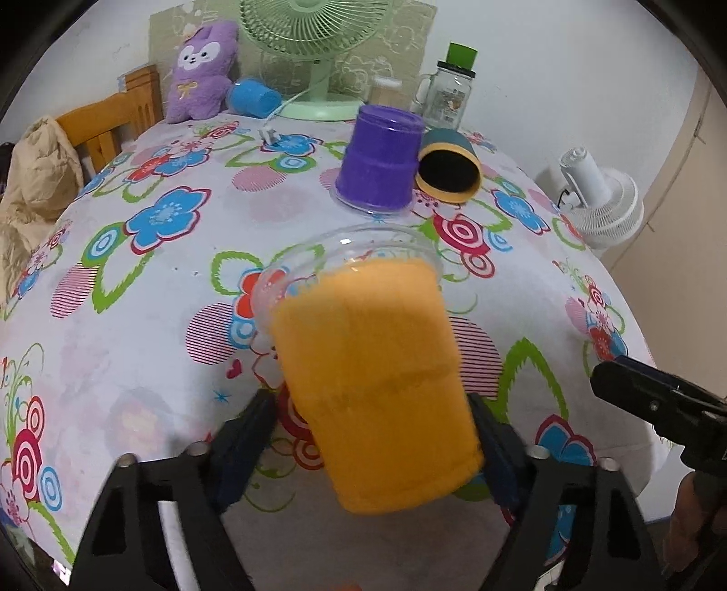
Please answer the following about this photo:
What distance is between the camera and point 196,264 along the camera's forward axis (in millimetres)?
159

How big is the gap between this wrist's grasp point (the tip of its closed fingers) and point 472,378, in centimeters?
6.0

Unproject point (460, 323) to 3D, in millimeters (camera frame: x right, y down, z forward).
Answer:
(58, 4, 166)

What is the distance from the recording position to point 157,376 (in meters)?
0.11

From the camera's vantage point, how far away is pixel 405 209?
22.7 centimetres

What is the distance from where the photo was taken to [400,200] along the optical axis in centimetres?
20.9

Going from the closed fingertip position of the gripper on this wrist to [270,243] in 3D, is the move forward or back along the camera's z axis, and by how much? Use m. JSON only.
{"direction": "forward", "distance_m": 0.048}

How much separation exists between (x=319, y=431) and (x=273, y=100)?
0.48 m

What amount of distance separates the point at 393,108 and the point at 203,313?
20.5cm

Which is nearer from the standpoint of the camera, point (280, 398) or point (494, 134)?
point (280, 398)

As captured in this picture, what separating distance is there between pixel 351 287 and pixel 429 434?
49 millimetres

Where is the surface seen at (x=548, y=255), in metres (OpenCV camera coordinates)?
(0.185, -0.063, 0.236)

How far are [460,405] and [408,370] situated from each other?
0.077 ft

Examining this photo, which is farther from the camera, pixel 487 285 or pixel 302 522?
pixel 487 285

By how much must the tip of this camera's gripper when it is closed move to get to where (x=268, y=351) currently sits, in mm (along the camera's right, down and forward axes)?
(-49, -18, 4)

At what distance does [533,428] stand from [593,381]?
48 mm

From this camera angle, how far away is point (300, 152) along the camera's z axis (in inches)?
10.77

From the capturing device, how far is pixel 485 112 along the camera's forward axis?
0.50 m

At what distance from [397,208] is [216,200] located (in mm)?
156

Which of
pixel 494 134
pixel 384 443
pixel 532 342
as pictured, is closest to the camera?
pixel 384 443

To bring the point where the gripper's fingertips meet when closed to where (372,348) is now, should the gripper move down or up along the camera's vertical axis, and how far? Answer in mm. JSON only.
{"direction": "up", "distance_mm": 26}

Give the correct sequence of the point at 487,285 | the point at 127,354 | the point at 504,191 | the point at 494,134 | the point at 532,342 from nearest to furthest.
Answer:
the point at 127,354
the point at 532,342
the point at 487,285
the point at 504,191
the point at 494,134

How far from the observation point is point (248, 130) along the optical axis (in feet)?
1.01

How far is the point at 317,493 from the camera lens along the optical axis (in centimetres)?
10.1

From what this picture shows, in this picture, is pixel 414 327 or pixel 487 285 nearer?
pixel 414 327

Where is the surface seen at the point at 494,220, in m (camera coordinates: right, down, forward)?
(0.129, -0.098, 0.249)

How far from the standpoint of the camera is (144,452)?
0.09 meters
